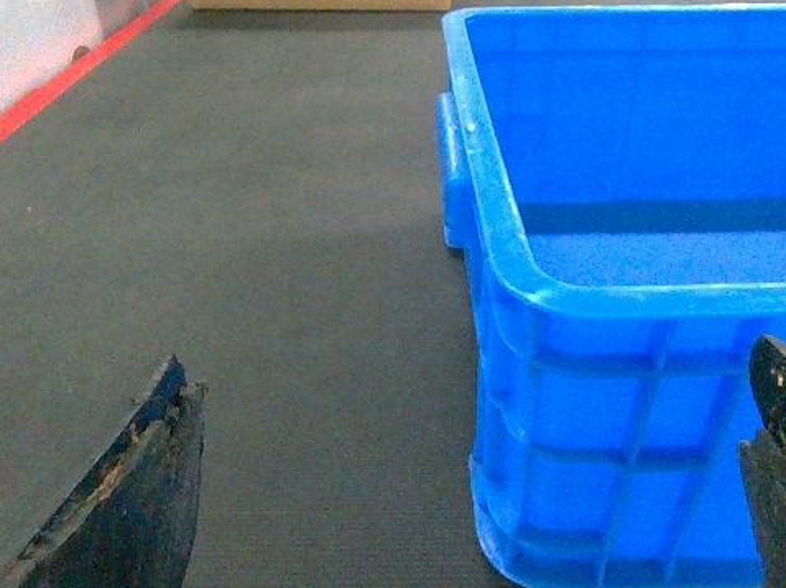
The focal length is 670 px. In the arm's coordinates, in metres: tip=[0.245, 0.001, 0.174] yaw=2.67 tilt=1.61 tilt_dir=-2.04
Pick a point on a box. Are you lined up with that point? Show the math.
Box: pixel (689, 298)
Spot straight below the gripper: below the picture
Offset right in the picture ≈ 0.076 m
Offset up in the picture ≈ 0.088 m
Picture right, in the arm's axes = (cos(yaw), sin(yaw)) = (cos(2.67), sin(2.67)) = (-0.891, 0.454)
Picture up, in the arm's axes = (-sin(yaw), cos(yaw)) = (-0.454, -0.891)
Move = offset right · picture right + offset up · picture up = 0.076 · (-0.891, 0.454) + 0.088 · (-0.454, -0.891) = (-0.108, -0.044) m
Target = tip + move = (0.245, 0.001) + (-0.108, -0.044) = (0.137, -0.043) m
Length of the move = √((-0.108)² + (-0.044)²) = 0.117 m
Lined up (within 0.02 m)? 0.117 ≥ 0.02, so no
